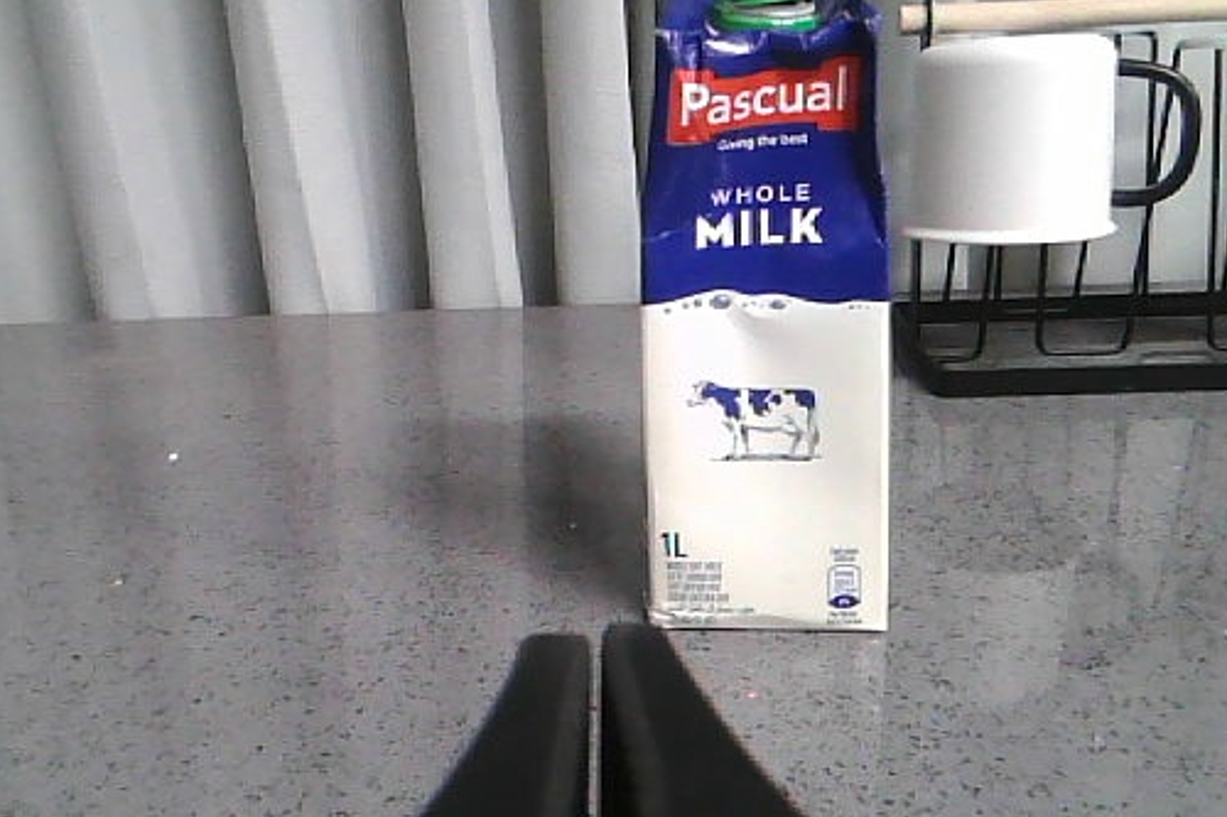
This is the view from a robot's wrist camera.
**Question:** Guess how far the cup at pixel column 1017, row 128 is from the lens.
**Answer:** 20.7 in

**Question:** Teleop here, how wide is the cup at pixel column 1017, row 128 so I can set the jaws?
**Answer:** 4.8 in

